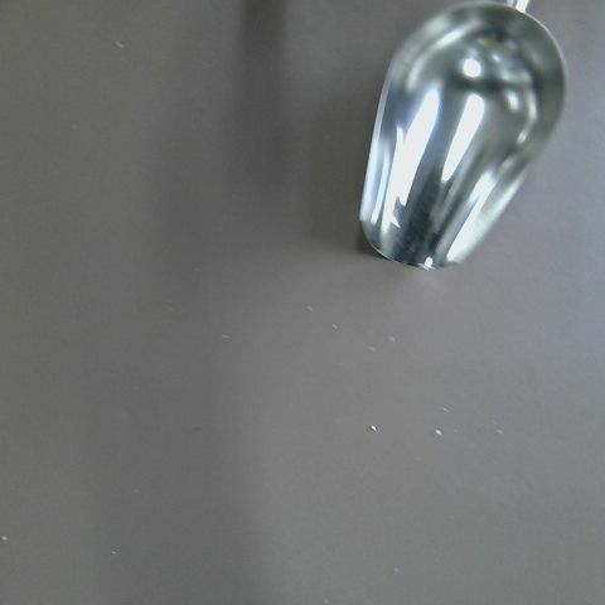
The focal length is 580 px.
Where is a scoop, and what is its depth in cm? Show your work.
Location: (472, 95)
Edge pixels: (377, 113), (541, 148)
Size in pixels = √((541 - 377)² + (148 - 113)²) = 168 px
Real size ≈ 9.3 cm
Distance from the camera = focal length × real size / size in pixels = 580 × 9.3 / 168 = 32.1 cm
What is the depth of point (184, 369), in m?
0.351
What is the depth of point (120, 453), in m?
0.350
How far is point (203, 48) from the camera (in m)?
0.354
